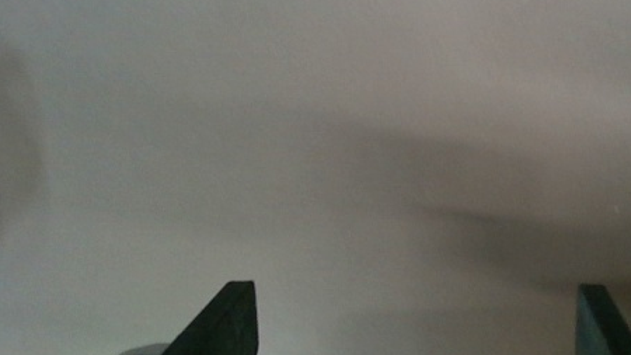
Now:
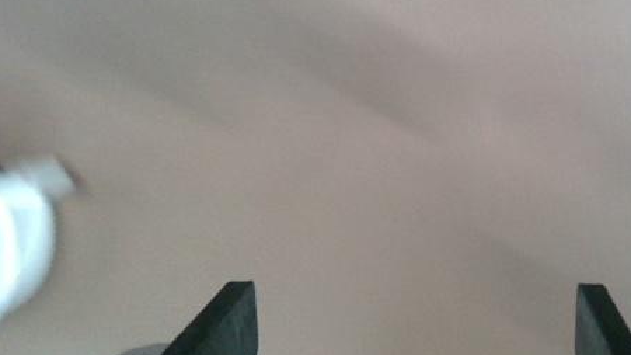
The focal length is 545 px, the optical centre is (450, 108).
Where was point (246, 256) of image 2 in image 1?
[167, 79]
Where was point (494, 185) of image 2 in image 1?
out of view
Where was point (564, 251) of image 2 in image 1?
out of view
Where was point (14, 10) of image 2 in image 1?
out of view
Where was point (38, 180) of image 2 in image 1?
out of view
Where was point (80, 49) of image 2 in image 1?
out of view
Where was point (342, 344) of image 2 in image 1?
[334, 166]
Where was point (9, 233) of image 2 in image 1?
out of view
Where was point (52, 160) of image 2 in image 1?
out of view
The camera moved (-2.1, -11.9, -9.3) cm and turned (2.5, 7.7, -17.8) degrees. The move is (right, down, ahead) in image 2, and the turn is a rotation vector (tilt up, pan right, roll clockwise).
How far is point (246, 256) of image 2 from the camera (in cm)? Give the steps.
Same point in image 1: (167, 79)
Lens distortion: small
Corrected for the turn = (167, 79) rotated by (-2.5, -7.7, 17.8) degrees = (91, -2)
Parallax in y = -2 - 256 = -258 px
Pixels from centre = -2 - 108 = -110 px
Depth = (focal length · move down - pixels from centre · move ahead) / parallax = (545 · (-11.9) - (-110) · (-9.3)) / (-258) = (-6485.5 - 1023) / (-258) = -7508.5 / (-258) = 29.1 cm
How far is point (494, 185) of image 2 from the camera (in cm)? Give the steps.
Same point in image 1: out of view, so can't triangulate
Estimated depth ≈ 26.8 cm
